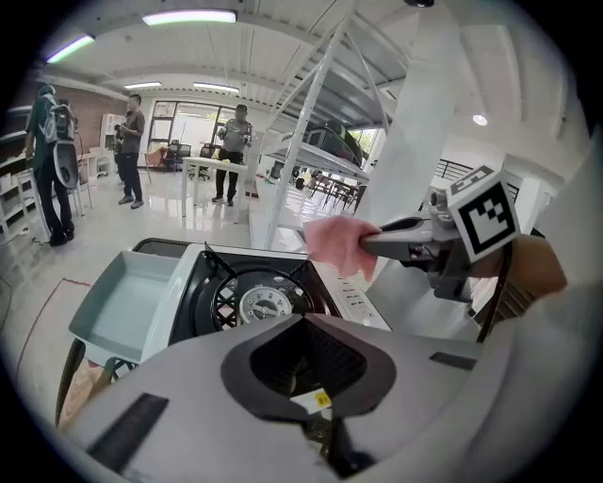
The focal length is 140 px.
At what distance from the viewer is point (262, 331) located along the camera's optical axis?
0.235ft

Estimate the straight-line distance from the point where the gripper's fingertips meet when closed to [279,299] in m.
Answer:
0.10

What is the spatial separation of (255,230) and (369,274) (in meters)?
1.51

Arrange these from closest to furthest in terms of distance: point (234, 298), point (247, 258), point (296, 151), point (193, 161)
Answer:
1. point (234, 298)
2. point (247, 258)
3. point (296, 151)
4. point (193, 161)

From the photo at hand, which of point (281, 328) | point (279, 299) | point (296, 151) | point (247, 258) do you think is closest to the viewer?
point (281, 328)

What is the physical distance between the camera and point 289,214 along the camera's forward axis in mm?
942

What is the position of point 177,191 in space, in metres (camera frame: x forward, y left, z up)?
(2.234, 2.498, 1.037)

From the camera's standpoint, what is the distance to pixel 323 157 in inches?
25.79

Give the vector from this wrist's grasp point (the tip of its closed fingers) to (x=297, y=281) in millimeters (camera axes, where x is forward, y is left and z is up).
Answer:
(116, 15, -10)

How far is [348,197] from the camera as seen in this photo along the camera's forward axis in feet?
12.07

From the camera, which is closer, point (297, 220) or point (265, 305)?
point (265, 305)

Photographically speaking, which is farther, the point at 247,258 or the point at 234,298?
the point at 247,258

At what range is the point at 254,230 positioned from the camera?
62.11 inches

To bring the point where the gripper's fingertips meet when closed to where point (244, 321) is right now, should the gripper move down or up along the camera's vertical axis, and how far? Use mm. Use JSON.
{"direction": "down", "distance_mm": 38}

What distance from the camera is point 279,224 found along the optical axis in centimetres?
76.3

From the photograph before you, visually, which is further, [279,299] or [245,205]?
[245,205]

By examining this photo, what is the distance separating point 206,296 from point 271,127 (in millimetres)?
2337

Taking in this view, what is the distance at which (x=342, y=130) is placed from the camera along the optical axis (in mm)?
668

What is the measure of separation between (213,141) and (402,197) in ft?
17.78

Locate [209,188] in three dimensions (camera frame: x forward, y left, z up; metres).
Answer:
(2.861, 2.144, 1.265)

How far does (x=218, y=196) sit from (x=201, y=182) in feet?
4.57

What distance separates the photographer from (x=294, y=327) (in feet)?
0.30

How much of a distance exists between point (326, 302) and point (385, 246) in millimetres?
122

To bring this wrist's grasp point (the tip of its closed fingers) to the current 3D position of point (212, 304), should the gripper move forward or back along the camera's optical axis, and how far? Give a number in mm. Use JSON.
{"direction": "forward", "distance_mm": 38}

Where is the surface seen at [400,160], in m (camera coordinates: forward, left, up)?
(0.542, -0.472, 0.389)

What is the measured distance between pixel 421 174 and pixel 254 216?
188.5 centimetres

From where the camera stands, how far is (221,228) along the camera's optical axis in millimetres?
1665
